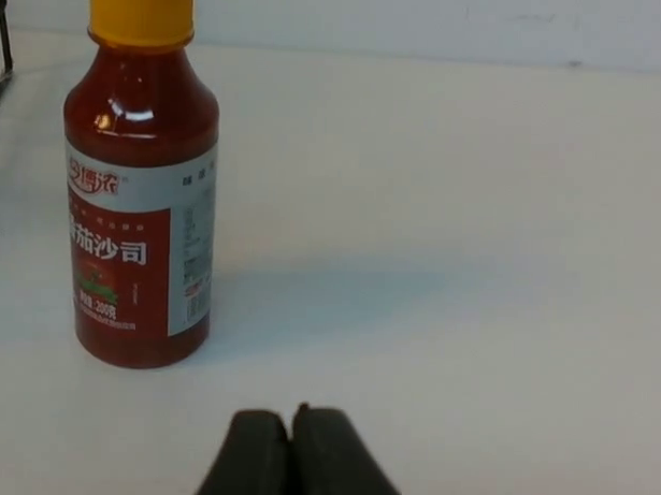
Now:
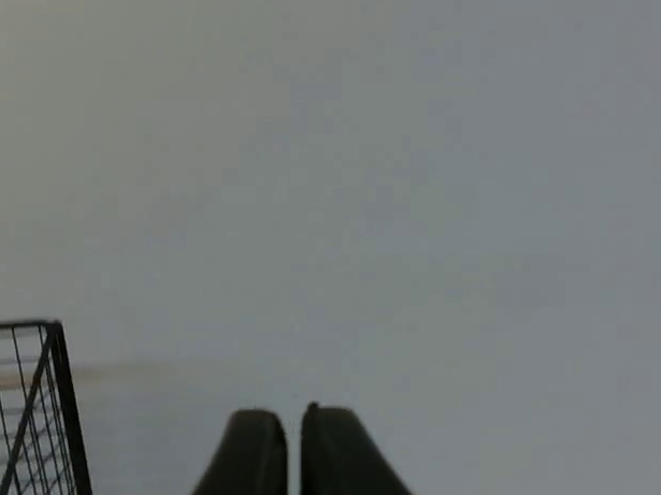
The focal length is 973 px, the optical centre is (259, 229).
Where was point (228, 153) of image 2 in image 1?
out of view
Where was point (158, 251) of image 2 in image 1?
out of view
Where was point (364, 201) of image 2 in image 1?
out of view
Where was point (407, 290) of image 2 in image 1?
out of view
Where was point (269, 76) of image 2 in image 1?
out of view
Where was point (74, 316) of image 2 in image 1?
out of view
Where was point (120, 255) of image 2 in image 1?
out of view
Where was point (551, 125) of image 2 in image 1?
out of view
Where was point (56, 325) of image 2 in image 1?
out of view
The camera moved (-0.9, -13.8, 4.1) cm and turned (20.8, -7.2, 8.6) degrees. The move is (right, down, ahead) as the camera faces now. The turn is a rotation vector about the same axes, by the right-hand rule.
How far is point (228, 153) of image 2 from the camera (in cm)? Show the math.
Match in image 1: out of view, so can't triangulate
Estimated depth ≈ 46.6 cm
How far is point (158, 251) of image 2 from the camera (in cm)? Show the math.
Match in image 1: out of view, so can't triangulate
Estimated depth ≈ 48.6 cm
